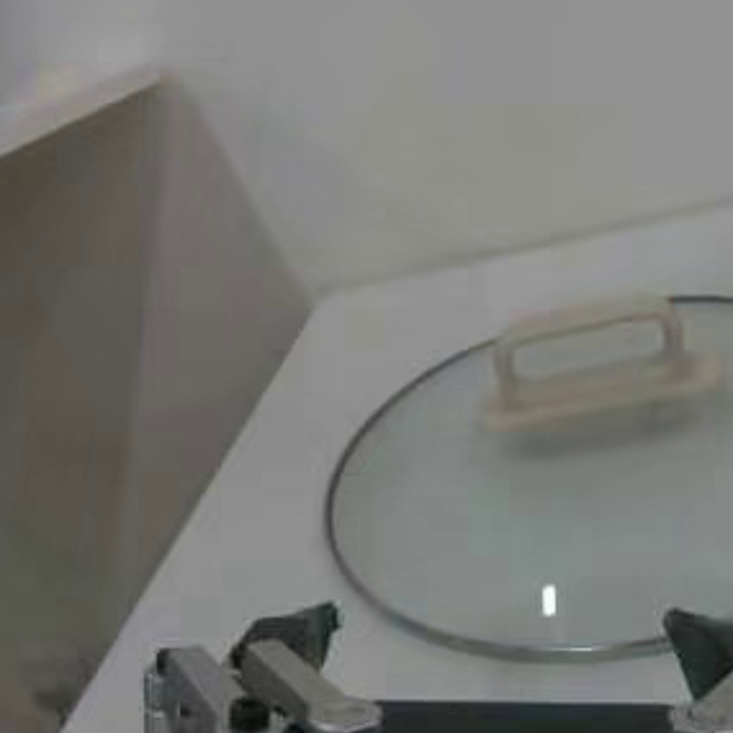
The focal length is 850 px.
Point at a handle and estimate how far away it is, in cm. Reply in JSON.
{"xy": [626, 384], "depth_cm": 37.8}
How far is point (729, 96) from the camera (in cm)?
58.8
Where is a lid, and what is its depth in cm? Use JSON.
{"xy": [693, 474], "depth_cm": 36.6}
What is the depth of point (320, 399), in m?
0.52
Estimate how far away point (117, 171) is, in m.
0.66
